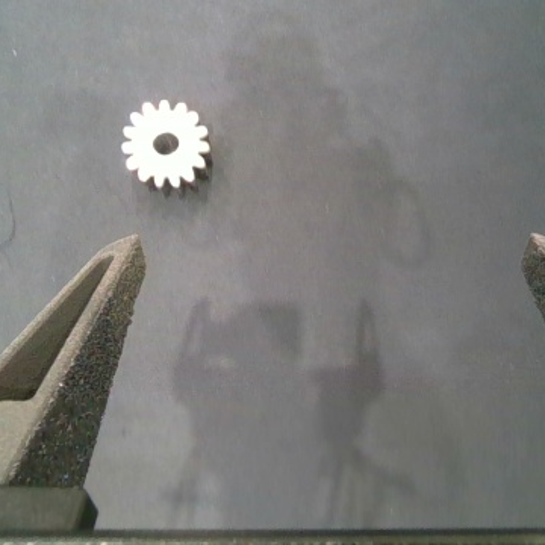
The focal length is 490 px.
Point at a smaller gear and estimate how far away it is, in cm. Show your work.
Pixel: (165, 146)
Endpoints: (123, 144), (208, 144)
Size in pixels = 208 − 123 = 85 px
Actual size ≈ 4.8 cm
Depth = focal length × actual size / size in pixels = 490 × 4.8 / 85 = 27.7 cm
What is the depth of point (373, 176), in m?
0.326
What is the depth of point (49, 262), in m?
0.305
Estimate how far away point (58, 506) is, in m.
0.062
